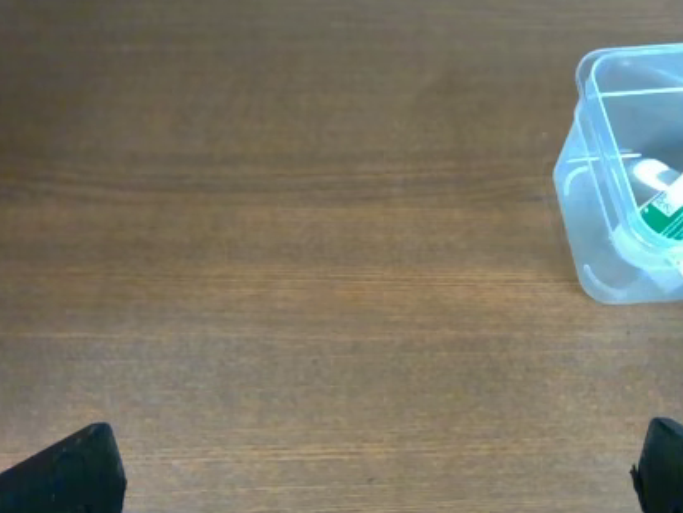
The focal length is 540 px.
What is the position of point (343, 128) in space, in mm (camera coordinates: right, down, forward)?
(2, -97, 408)

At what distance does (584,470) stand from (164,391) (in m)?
0.249

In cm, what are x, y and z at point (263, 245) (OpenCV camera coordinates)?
(-5.1, -0.7, 36.8)

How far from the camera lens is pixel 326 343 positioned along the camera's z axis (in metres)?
0.335

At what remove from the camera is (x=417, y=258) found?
356 millimetres

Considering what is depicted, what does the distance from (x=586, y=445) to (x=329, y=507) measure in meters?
0.150

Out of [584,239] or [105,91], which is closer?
[584,239]

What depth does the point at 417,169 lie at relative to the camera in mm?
387

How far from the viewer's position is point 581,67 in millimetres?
297

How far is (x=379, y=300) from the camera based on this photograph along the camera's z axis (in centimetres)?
34.5

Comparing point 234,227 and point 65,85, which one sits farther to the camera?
point 65,85

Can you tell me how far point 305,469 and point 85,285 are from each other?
0.616 ft

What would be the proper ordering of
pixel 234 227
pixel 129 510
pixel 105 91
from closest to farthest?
pixel 129 510 < pixel 234 227 < pixel 105 91

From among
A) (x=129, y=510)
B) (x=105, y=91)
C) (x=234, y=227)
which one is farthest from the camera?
(x=105, y=91)

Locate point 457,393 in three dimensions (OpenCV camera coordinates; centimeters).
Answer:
(6.9, 8.1, 31.5)

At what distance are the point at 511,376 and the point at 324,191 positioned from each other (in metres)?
0.178

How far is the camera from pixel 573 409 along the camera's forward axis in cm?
30.6

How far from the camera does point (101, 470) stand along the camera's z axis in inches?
3.62

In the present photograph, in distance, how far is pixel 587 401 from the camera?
0.307 m

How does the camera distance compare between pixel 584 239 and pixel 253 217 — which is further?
pixel 253 217

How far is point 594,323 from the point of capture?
1.075 feet

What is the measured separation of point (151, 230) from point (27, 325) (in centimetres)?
9.5

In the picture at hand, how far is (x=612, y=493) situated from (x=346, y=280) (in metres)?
0.199
